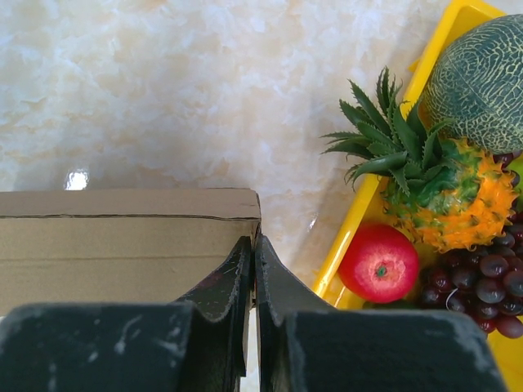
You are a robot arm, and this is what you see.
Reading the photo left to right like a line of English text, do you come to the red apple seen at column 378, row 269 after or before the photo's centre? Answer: after
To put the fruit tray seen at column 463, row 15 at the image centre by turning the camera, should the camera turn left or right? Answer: right
